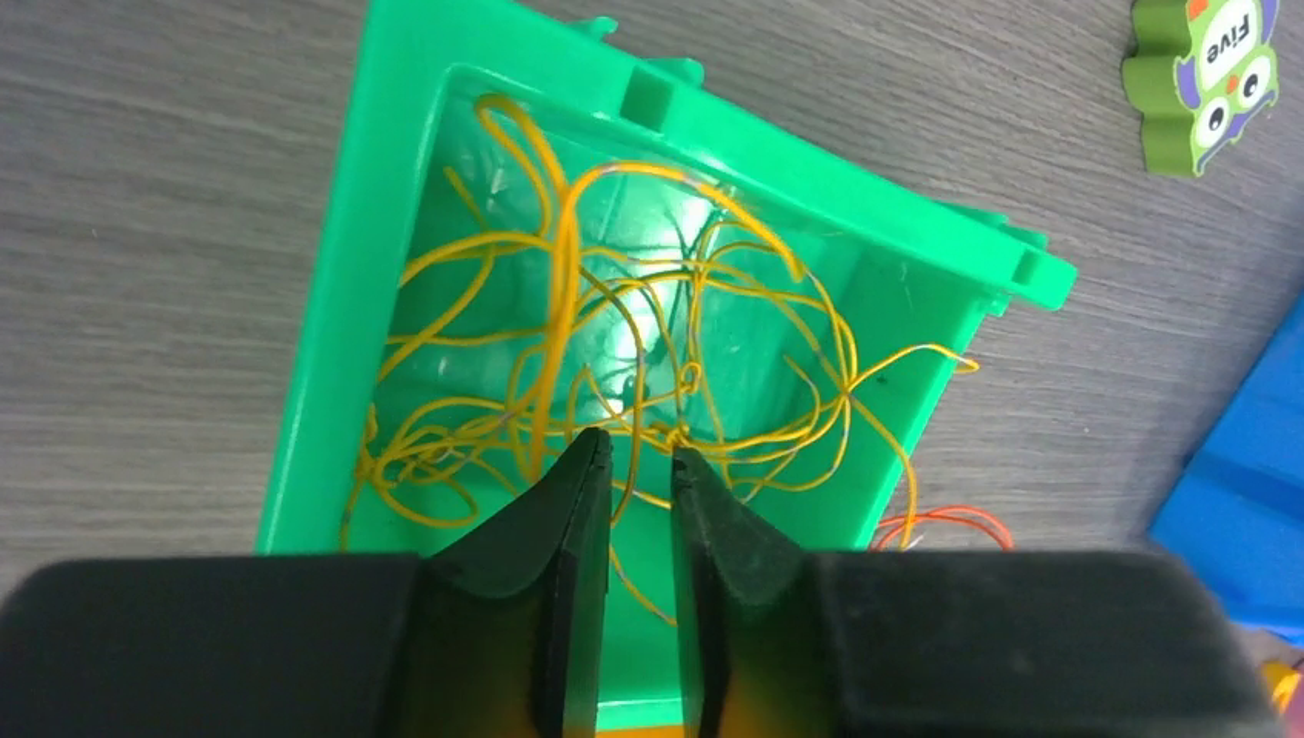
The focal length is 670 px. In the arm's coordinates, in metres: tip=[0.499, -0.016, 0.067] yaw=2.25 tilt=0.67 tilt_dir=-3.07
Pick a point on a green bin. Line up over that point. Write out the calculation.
Green bin: pixel (921, 262)
Going straight down, the gripper lands at: (574, 386)
Gap right in the image ≈ 0.046 m
Gap up in the image ≈ 0.045 m
Image right, in the arm's axes = (cos(yaw), sin(yaw)) = (cos(2.25), sin(2.25)) = (-0.628, 0.778)
Image up, in the arm's axes = (-sin(yaw), cos(yaw)) = (-0.778, -0.628)
Move = gap right · image right + gap up · image up = 0.046 · (-0.628, 0.778) + 0.045 · (-0.778, -0.628) = (-0.064, 0.008) m
New position = tip + move = (0.499, -0.016) + (-0.064, 0.008) = (0.435, -0.008) m
Distance to move = √((-0.064)² + 0.008²) = 0.064 m
Lined up to begin with (within 0.02 m)? 0.064 ≥ 0.02, so no
